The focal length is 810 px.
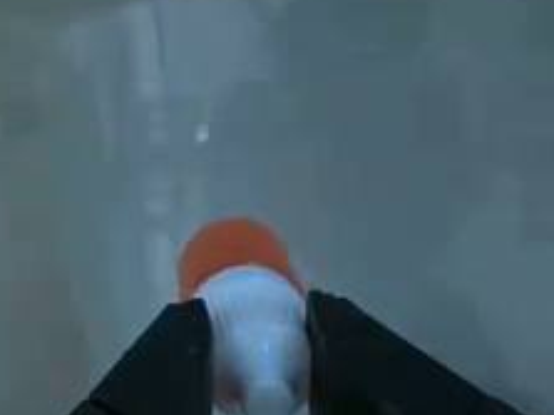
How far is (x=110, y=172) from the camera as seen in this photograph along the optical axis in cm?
17.6

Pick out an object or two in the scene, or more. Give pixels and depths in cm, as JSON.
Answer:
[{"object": "small food coloring bottle", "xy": [249, 344], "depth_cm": 9.7}]

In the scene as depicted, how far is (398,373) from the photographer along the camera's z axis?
0.08 m

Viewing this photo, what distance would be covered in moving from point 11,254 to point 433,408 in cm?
12.6

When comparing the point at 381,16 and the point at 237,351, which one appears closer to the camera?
the point at 237,351

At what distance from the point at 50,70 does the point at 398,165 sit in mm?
77

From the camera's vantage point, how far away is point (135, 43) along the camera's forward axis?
16.9 centimetres

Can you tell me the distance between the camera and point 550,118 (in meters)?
0.17

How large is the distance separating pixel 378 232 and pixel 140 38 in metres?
0.07

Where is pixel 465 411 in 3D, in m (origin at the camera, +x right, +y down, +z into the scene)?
(0.016, 0.018, 0.075)

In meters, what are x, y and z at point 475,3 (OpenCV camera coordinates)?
(0.039, -0.041, 0.165)

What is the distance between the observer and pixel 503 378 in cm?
18.0

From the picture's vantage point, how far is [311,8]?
6.54 inches

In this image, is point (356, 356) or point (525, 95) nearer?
point (356, 356)

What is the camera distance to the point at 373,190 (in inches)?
6.86

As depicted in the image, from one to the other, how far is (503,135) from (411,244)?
2.9 cm

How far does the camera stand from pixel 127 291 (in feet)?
0.60
